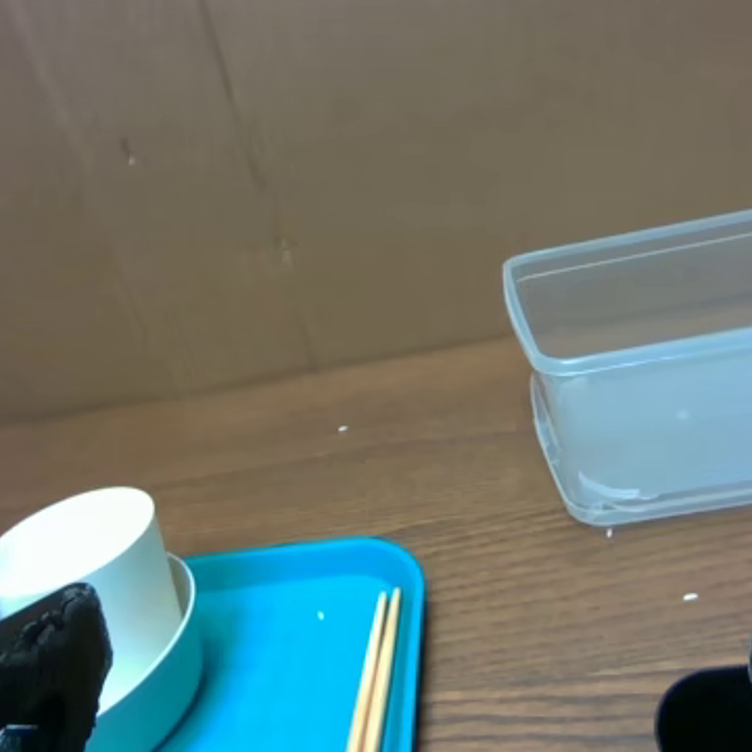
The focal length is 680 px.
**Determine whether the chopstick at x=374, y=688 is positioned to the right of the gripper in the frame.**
No.

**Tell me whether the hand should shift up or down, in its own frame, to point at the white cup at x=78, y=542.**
In the end effector's frame, pointing straight at the white cup at x=78, y=542 requires the gripper to move down.

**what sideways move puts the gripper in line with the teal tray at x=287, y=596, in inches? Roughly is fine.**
For the teal tray at x=287, y=596: 3 inches to the left.

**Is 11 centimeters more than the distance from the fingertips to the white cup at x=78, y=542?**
No.

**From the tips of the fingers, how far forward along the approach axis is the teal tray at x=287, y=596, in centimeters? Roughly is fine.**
The teal tray at x=287, y=596: 22 centimeters.

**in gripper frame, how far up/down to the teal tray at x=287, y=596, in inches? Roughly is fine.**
The up/down move of the end effector in its own frame that lines it up with the teal tray at x=287, y=596 is 8 inches down.

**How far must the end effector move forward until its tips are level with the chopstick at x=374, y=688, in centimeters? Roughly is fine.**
Around 14 centimeters to go.

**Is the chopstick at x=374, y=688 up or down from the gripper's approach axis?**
To aim directly at the chopstick at x=374, y=688, the end effector must shift, in its own frame, down.

